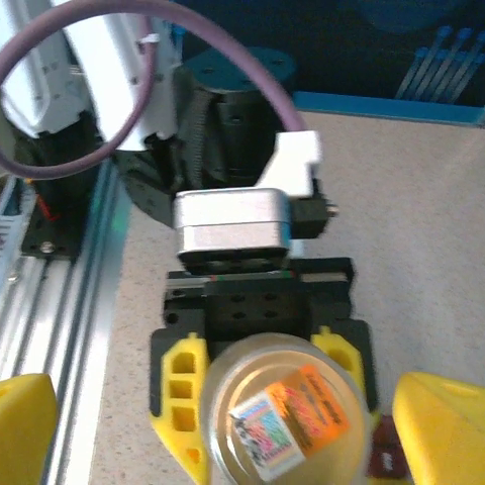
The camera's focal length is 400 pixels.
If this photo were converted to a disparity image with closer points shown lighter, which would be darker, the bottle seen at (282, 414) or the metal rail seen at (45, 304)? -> The metal rail
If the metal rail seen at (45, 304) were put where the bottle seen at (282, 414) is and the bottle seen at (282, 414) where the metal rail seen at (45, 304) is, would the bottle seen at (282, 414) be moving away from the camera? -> Yes
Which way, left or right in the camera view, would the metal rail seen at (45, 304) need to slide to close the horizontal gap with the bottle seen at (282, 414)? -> Right
